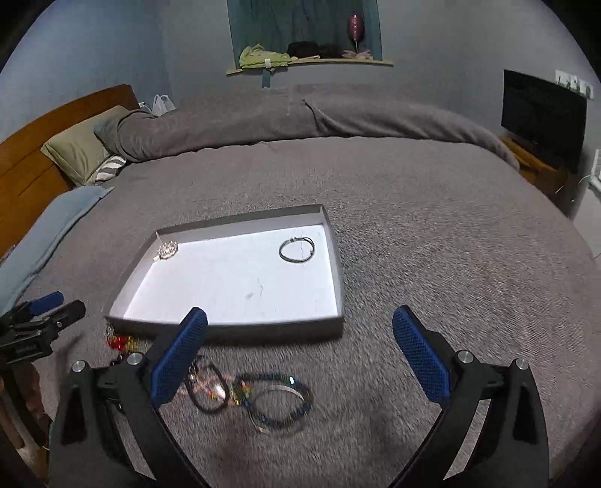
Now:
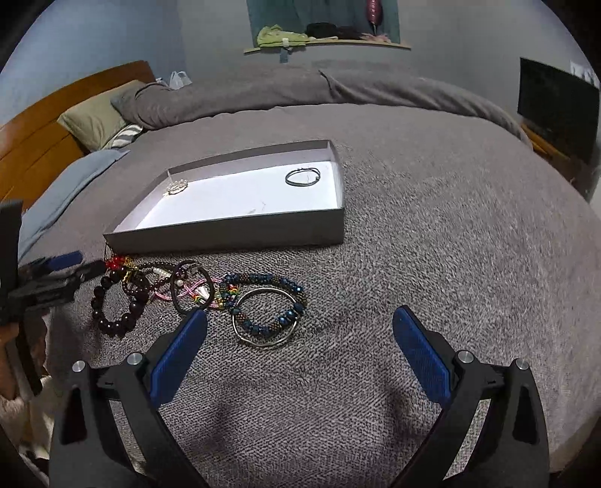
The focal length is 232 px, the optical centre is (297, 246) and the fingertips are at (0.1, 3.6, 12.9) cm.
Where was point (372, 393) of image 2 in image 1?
[370, 461]
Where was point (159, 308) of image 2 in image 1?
[177, 401]
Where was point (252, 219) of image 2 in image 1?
[256, 326]
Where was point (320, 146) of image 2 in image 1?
[313, 211]
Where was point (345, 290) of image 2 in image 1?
[346, 388]
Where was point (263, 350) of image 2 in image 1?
[279, 437]
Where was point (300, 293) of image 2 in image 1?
[307, 392]
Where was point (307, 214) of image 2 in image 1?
[309, 324]
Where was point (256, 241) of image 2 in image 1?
[259, 337]
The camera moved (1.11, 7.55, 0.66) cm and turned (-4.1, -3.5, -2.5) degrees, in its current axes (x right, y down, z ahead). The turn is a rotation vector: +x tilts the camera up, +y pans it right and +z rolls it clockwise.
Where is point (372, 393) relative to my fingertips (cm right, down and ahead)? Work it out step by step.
Match in image 1: (370, 461)
Lens distortion: too large to triangulate
Depth by eye ≈ 12.0 cm
Right of the camera ≈ 4.7 cm
Down from the camera ≈ 9.4 cm
Offset = (right, down, depth) - fingertips = (4.7, 9.4, 12.0) - (0.1, 3.6, 12.9) = (4.6, 5.8, -0.9) cm
Between the fingers? no
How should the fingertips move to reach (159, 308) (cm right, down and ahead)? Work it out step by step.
Match in image 1: (177, 401)
Lens distortion: too large to triangulate
Depth by eye ≈ 17.2 cm
Right of the camera ≈ -12.2 cm
Down from the camera ≈ 5.5 cm
Offset = (right, down, depth) - fingertips = (-12.2, 5.5, 17.2) - (0.1, 3.6, 12.9) = (-12.3, 1.9, 4.3) cm
Between the fingers? no
